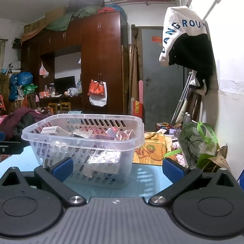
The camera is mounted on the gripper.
[request] Depth of the orange blanket located at x=149, y=148 from the viewer?
[reply] 88.5 centimeters
[request] what is distance of pixel x=78, y=110 to the camera
[reply] 262.3 centimeters
[request] Identify the one closer to the camera: the blue table located at x=149, y=178 or pixel x=69, y=23.
[reply] the blue table located at x=149, y=178
[request] Which is more close to camera, pixel x=146, y=92 or pixel x=218, y=51?
[reply] pixel x=218, y=51
[request] Of pixel x=220, y=152 and pixel x=1, y=86, which lies nearer to the camera?
[reply] pixel x=220, y=152
